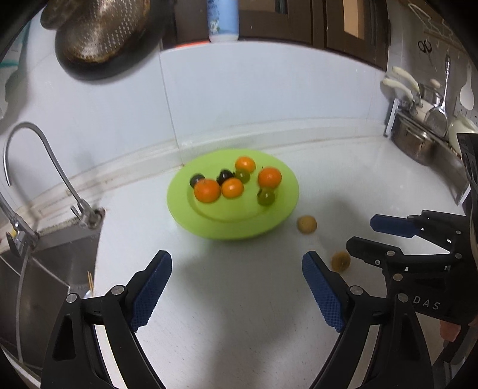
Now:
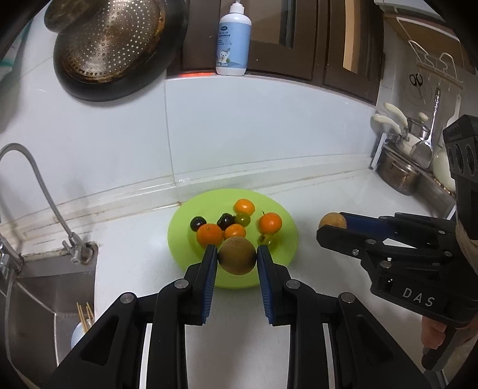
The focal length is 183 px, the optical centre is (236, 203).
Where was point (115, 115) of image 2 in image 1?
[116, 90]
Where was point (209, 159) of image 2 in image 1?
[210, 121]
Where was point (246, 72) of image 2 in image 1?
[240, 39]
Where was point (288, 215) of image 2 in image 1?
[291, 173]
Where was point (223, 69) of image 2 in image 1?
[216, 37]
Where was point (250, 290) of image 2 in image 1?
[244, 245]
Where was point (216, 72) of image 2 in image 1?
[209, 41]
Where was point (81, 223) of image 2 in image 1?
[92, 192]
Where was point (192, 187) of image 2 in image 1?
[195, 150]
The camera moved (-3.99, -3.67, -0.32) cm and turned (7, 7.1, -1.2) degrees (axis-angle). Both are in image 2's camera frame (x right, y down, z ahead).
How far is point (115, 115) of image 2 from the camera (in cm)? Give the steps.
Match in image 1: (116, 90)
Lens distortion: too large to triangulate
Depth: about 22.8 cm
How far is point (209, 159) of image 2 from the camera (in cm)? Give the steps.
Match in image 1: (210, 121)
Lens distortion: too large to triangulate
Depth: about 35.6 cm
